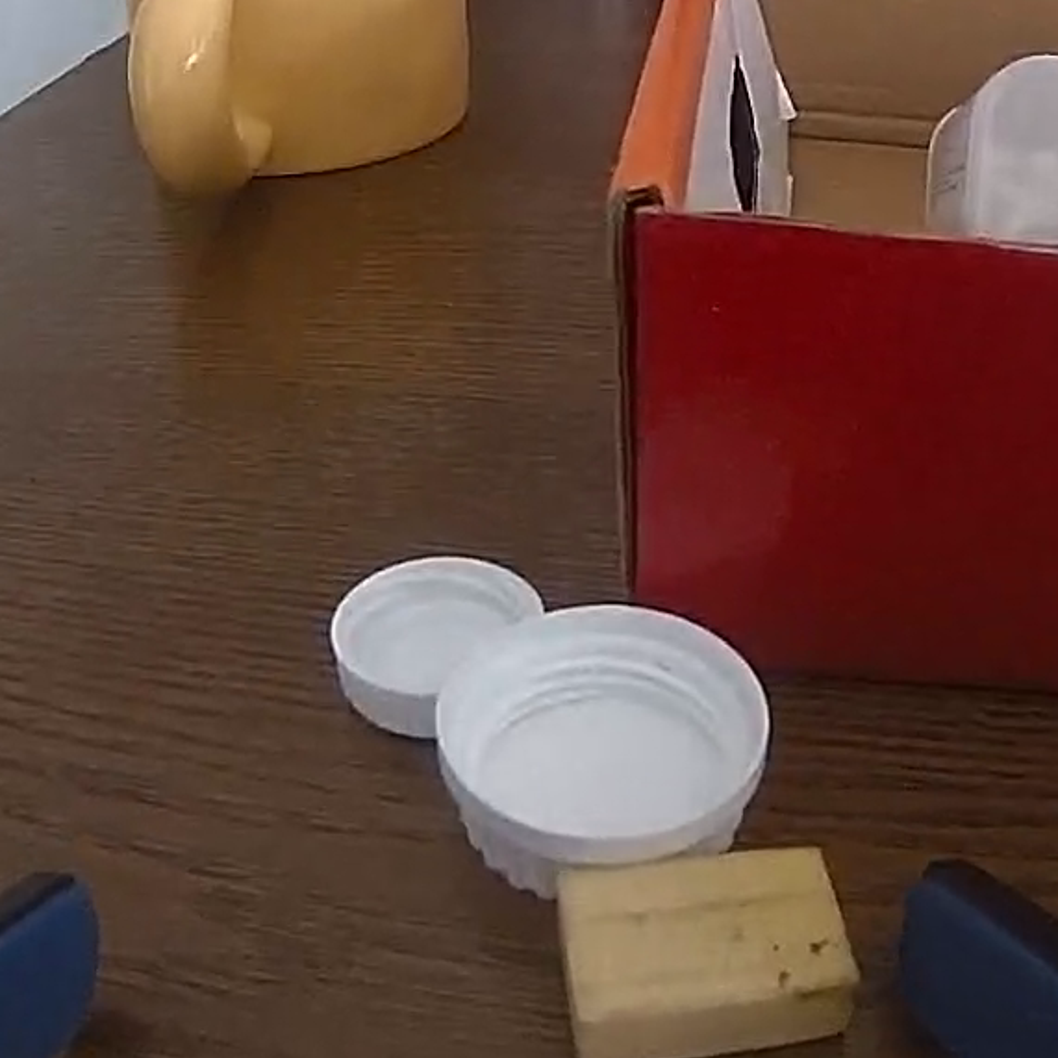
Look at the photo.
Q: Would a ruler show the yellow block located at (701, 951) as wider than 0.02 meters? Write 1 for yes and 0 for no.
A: 1
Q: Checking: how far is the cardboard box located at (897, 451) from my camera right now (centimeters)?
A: 16.4 centimeters.
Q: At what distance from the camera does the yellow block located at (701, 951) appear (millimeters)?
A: 144 millimeters.
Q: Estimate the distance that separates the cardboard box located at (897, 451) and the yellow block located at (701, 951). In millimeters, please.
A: 65 millimeters.
